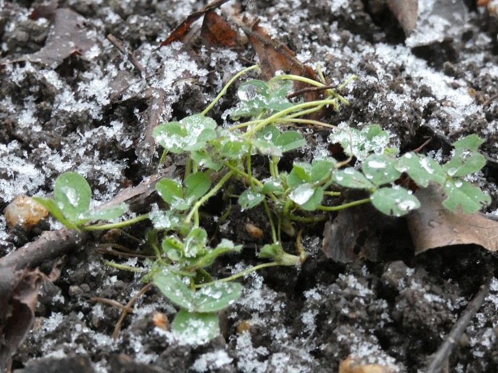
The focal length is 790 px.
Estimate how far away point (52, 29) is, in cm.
25.7
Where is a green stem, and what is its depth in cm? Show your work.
Pixel: (285, 113)
Edge pixels: (230, 128), (334, 100)
Size in pixels = √((334 - 230)² + (128 - 100)²) = 108 px
Real size ≈ 2.7 cm
Distance from the camera = focal length × real size / size in pixels = 790 × 2.7 / 108 = 19.8 cm
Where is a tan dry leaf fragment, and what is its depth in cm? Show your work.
Pixel: (279, 58)
Edge pixels: (241, 22), (319, 115)
Size in pixels = √((319 - 241)² + (115 - 22)²) = 121 px
Real size ≈ 3.6 cm
Distance from the camera = focal length × real size / size in pixels = 790 × 3.6 / 121 = 23.5 cm
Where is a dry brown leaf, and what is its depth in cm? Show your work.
Pixel: (61, 38)
Edge pixels: (38, 62), (82, 17)
Size in pixels = √((82 - 38)² + (62 - 17)²) = 63 px
Real size ≈ 2.0 cm
Distance from the camera = focal length × real size / size in pixels = 790 × 2.0 / 63 = 25.1 cm
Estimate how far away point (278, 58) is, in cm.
23.2
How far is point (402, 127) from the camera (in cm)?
21.4
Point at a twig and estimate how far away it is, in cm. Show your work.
Pixel: (457, 331)
Edge pixels: (430, 372), (488, 283)
Size in pixels = √((488 - 430)² + (372 - 283)²) = 106 px
Real size ≈ 2.4 cm
Distance from the camera = focal length × real size / size in pixels = 790 × 2.4 / 106 = 17.9 cm
